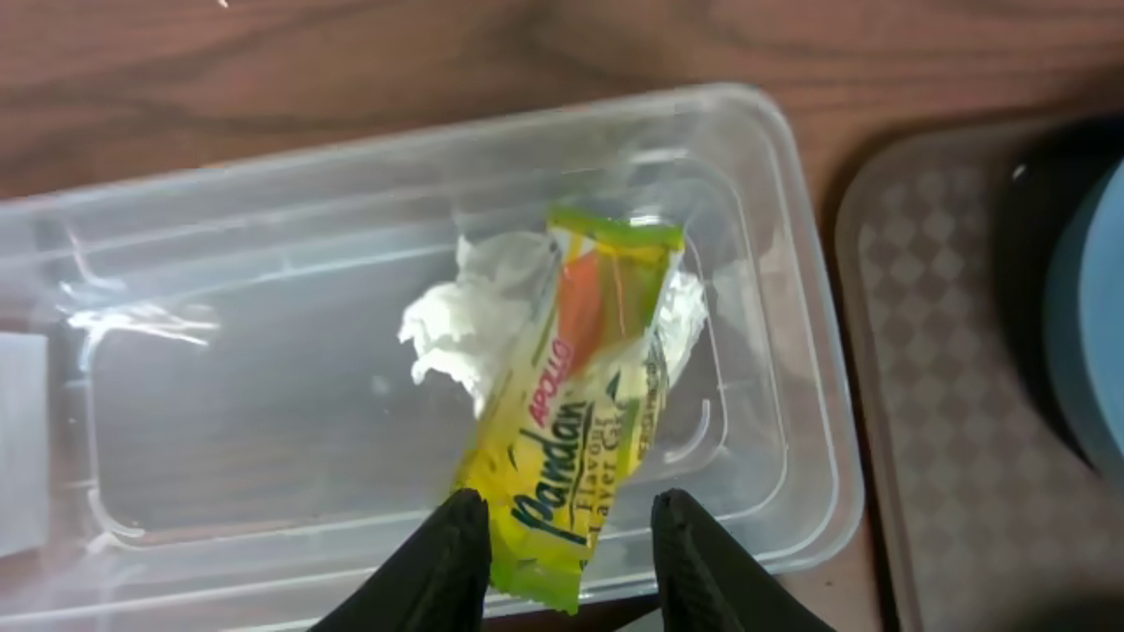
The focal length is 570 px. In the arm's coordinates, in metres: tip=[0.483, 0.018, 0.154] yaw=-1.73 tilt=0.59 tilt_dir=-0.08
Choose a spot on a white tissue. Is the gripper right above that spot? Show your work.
White tissue: at (466, 318)
Spot straight below the gripper: (583, 442)
Gap right in the picture ≈ -0.048 m
Gap up in the picture ≈ 0.052 m
Picture right, in the arm's axes = (cos(yaw), sin(yaw)) = (cos(-1.73), sin(-1.73)) = (-0.159, -0.987)
Picture up, in the arm's axes = (-sin(yaw), cos(yaw)) = (0.987, -0.159)
Move = gap right * picture right + gap up * picture up = -0.048 * (-0.159, -0.987) + 0.052 * (0.987, -0.159) = (0.059, 0.039) m
New position = tip + move = (0.483, 0.018) + (0.059, 0.039) = (0.542, 0.057) m
Distance to move = sqrt(0.059^2 + 0.039^2) = 0.071 m
Lined up (within 0.02 m)? 0.071 >= 0.02, so no
